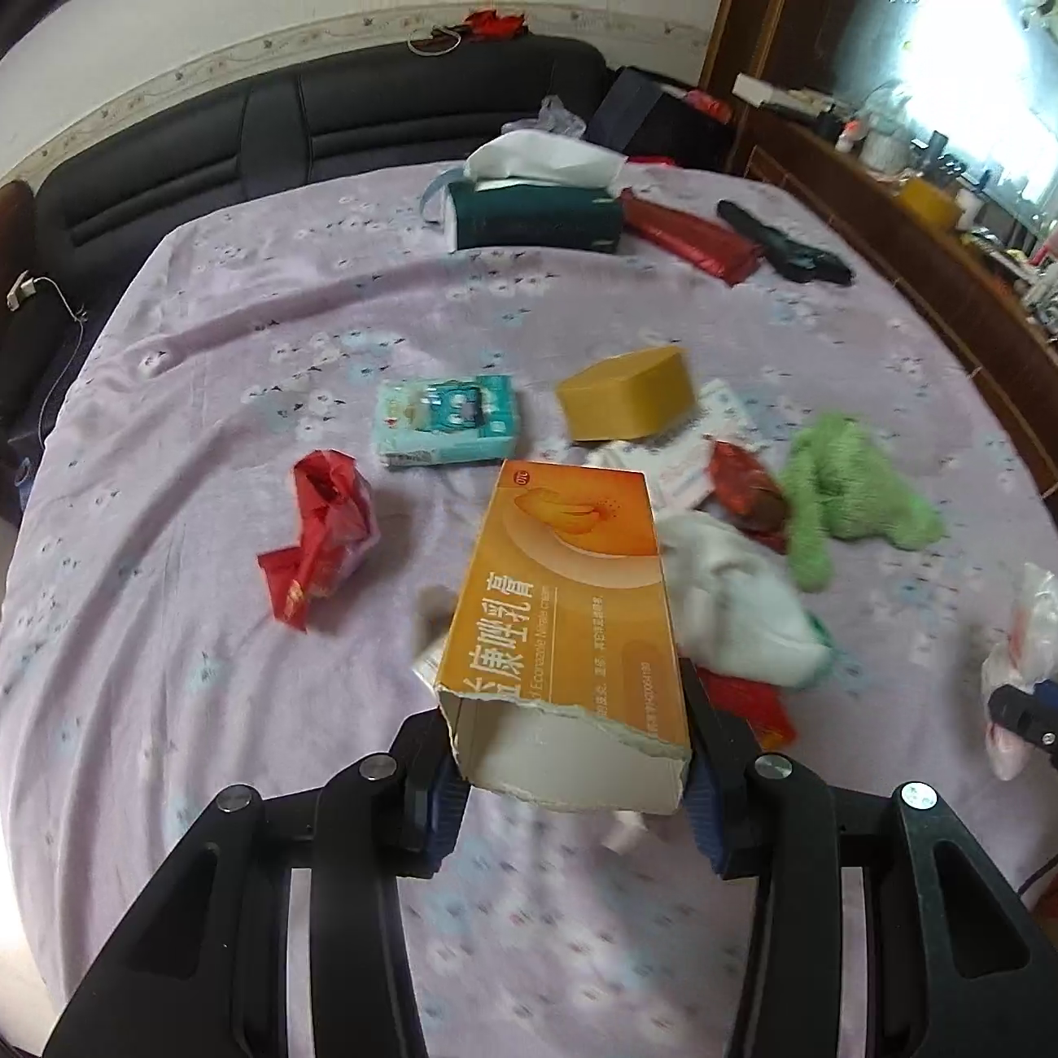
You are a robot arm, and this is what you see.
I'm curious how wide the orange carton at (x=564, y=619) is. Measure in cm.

around 4.4 cm

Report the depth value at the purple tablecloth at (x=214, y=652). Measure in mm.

around 197 mm

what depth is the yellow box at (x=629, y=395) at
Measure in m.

around 0.239 m

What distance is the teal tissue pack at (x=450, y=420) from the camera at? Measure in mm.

around 263 mm

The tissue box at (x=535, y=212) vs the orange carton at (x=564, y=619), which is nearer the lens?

the orange carton

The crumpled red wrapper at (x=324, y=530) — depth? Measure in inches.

around 7.7 in

